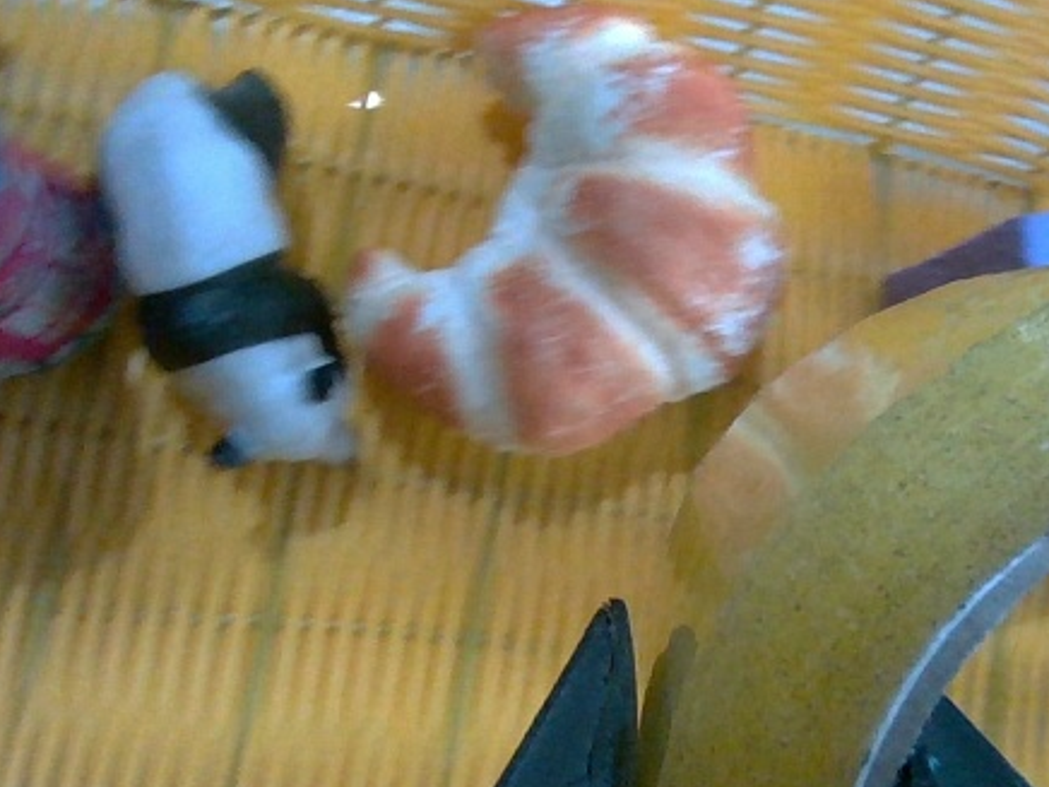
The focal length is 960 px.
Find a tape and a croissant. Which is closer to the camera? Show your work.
Tape: at (1004, 419), depth ≈ 6.9 cm
Croissant: at (619, 290), depth ≈ 18.7 cm
Compare the depths: 6.9 < 18.7
Closer: tape
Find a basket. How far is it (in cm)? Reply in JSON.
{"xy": [196, 711], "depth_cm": 20.6}
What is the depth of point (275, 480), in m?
0.215
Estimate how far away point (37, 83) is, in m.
0.214
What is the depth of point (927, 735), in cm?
7.7
